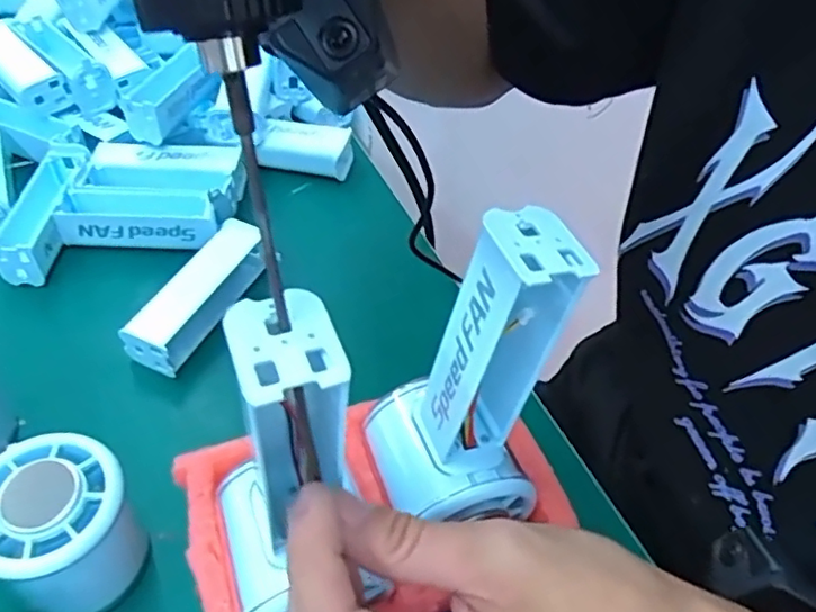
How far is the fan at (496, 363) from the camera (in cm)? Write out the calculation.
Opposite edges: (526, 206), (440, 520)
Physical size ≈ 10.9 cm
Apparent size = √((526 - 440)² + (520 - 206)²) = 326 px
Focal length ≈ 670 px
Depth = focal length · physical size / apparent size = 670 · 10.9 / 326 = 22.4 cm
